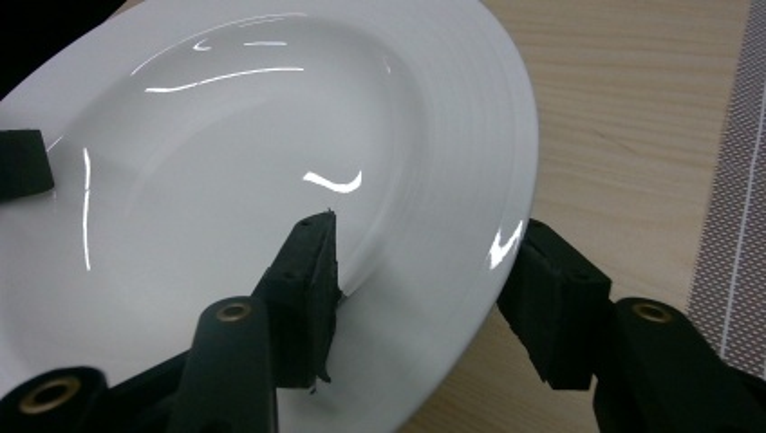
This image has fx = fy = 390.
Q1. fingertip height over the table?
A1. 7.4 centimeters

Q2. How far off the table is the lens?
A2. 17.5 centimeters

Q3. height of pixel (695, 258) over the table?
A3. 0.0 centimeters

